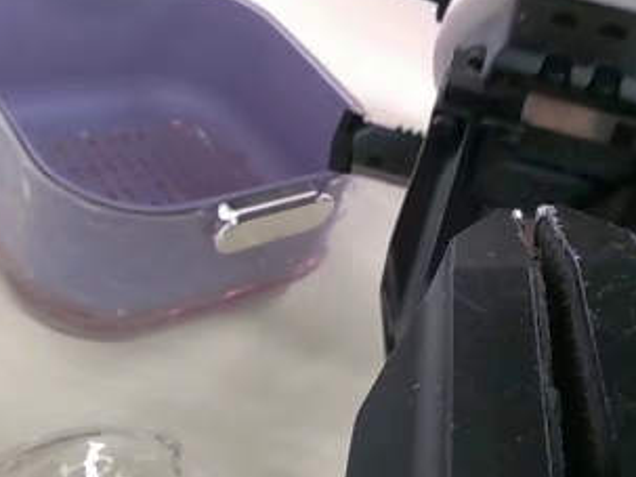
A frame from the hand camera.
Q: Give me the range from the camera to the point at column 259, row 215. Answer in centimeters.
A: 30.4 centimetres
Q: What is the depth value of the point at column 452, row 194 (centimeters)?
A: 17.4 centimetres
Q: Report the depth value at the colander at column 141, row 156. Answer in centimeters.
A: 40.1 centimetres
